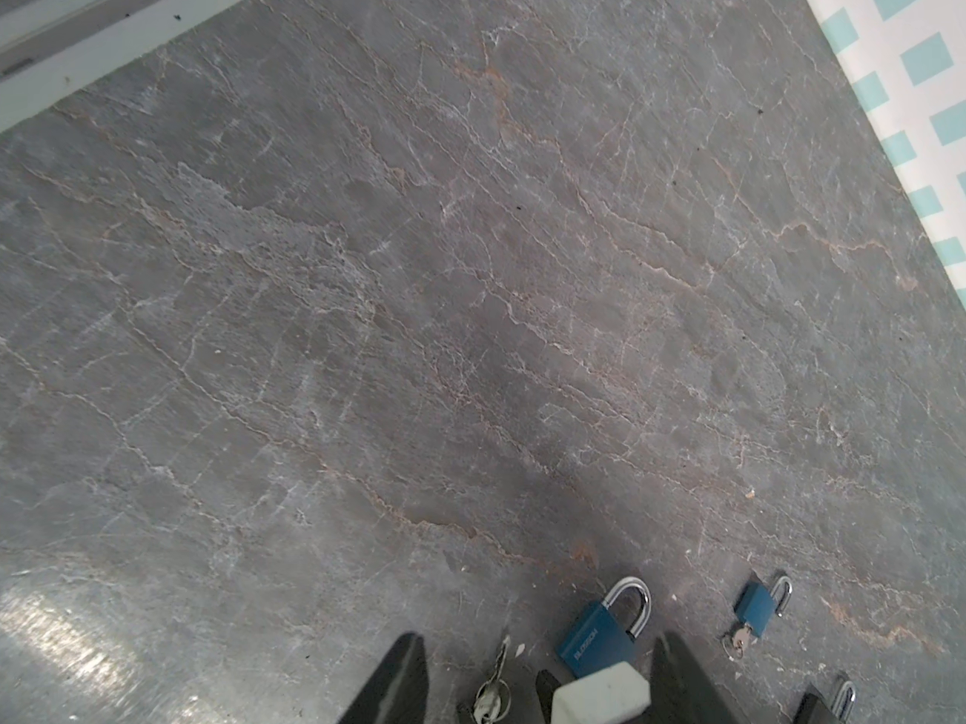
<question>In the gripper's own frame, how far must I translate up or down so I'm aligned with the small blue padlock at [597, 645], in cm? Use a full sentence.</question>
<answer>The TCP, moving up or down in the gripper frame to center on the small blue padlock at [597, 645], needs to go 15.4 cm down.</answer>
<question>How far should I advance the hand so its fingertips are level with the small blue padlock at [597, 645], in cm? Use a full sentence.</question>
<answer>In the gripper's forward direction, the gap from the tips to the small blue padlock at [597, 645] measures 12.0 cm.</answer>
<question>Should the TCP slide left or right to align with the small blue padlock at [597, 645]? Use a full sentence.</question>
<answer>In this image, the small blue padlock at [597, 645] sits on the gripper's right.</answer>
